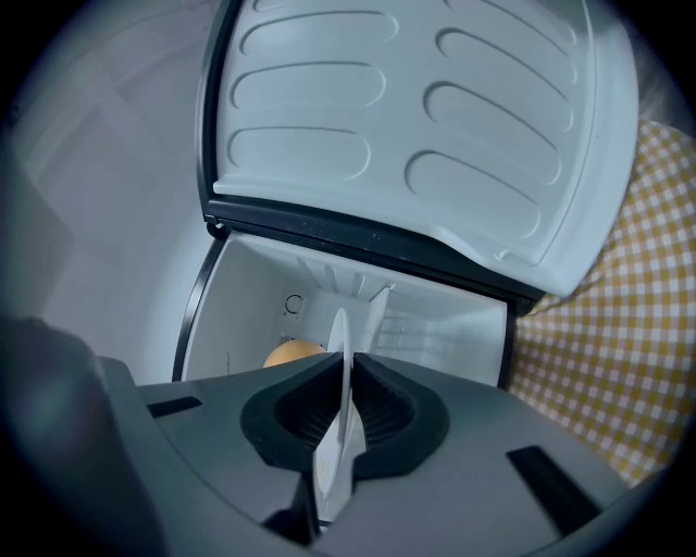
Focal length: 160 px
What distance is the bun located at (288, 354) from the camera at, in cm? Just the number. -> 11.7
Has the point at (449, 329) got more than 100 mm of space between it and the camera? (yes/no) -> Yes.
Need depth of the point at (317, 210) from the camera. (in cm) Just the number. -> 14.6
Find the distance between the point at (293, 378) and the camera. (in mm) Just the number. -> 66
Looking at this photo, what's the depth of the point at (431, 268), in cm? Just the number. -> 15.4
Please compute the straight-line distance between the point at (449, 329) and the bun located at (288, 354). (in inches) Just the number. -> 12.7
